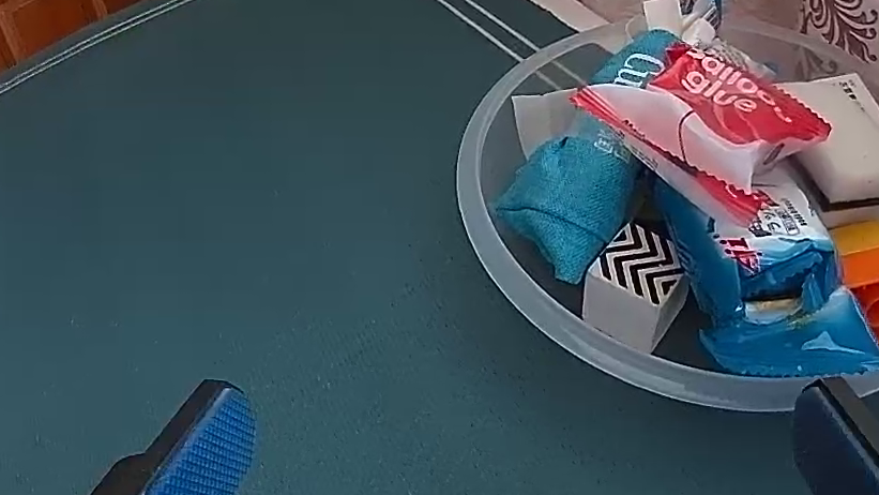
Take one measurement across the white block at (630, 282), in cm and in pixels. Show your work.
True span ≈ 3.3 cm
Opposite edges: (596, 259), (676, 313)
Span in pixels = √((676 - 596)² + (313 - 259)²) = 97 px
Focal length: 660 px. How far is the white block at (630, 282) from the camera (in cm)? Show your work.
Depth = focal length × true span / span in pixels = 660 × 3.3 / 97 = 22.5 cm
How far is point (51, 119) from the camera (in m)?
0.368
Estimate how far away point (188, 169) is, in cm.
32.4
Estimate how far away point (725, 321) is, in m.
0.186
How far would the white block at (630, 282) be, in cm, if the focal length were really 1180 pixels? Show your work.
Depth = focal length × true span / span in pixels = 1180 × 3.3 / 97 = 40.1 cm
